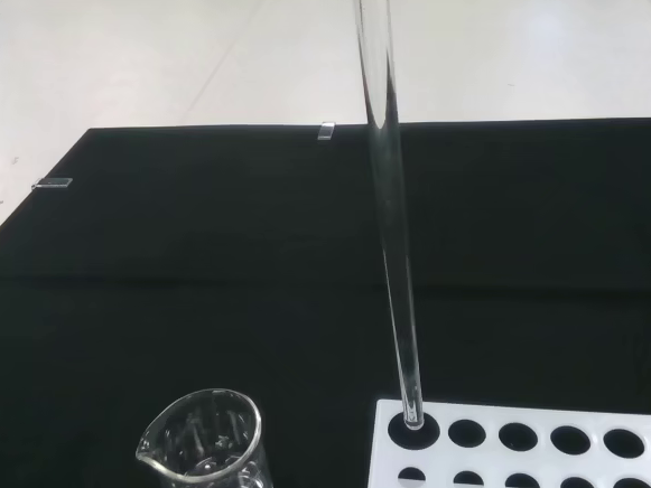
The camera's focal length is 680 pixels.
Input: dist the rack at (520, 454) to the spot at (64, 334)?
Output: 16.6 inches
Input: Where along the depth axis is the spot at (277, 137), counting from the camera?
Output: 35.6 inches
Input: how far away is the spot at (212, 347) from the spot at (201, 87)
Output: 59.3 inches
